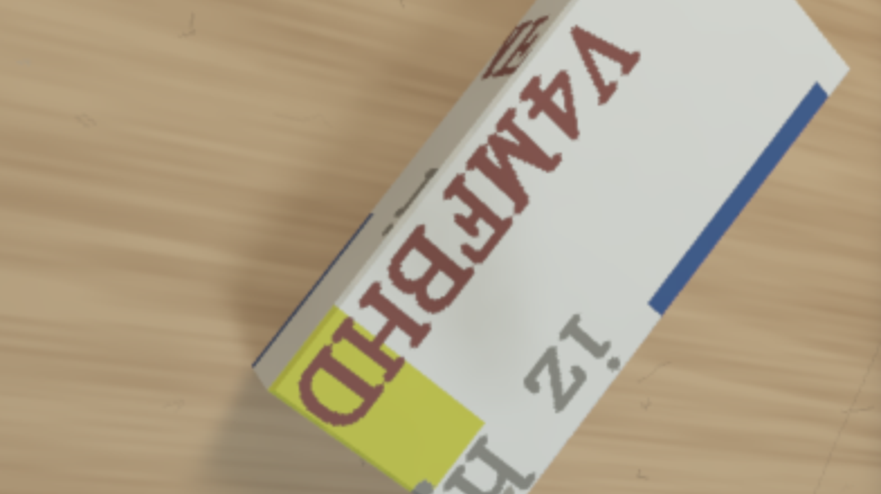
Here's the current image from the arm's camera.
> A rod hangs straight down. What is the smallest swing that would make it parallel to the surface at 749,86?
90 deg
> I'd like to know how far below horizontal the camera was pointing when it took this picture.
68 deg
